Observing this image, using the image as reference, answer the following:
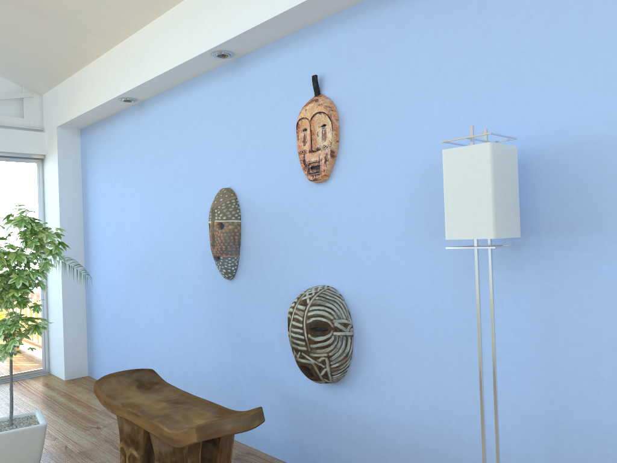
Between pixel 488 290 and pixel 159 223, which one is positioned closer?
pixel 488 290

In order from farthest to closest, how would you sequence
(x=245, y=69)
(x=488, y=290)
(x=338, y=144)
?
(x=245, y=69), (x=338, y=144), (x=488, y=290)

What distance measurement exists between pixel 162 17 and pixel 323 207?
5.49ft

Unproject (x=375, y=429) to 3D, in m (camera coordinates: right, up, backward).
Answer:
(0.29, -0.87, -2.34)

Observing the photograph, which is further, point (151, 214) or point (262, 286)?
point (151, 214)

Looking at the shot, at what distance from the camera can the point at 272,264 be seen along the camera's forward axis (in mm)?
2843

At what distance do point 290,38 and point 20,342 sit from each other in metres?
2.15

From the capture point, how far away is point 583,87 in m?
1.69

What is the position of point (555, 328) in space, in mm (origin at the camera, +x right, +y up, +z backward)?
(818, -322, -1771)

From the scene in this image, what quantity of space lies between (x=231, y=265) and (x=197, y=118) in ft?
3.22

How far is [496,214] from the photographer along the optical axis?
166cm

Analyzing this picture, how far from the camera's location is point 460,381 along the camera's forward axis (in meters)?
2.03

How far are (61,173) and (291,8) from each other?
311cm

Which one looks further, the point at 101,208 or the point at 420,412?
the point at 101,208

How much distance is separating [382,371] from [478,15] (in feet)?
4.81

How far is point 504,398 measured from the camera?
1.90 m

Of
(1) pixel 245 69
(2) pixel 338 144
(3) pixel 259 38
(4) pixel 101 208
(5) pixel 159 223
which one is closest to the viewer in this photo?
(2) pixel 338 144

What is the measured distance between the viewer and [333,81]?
2487mm

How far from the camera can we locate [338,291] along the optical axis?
8.18 ft

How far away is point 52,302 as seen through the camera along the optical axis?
4.81 meters

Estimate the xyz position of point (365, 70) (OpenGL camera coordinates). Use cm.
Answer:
(25, 71, -234)

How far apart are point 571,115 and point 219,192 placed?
1945 mm

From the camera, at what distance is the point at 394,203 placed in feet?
7.36
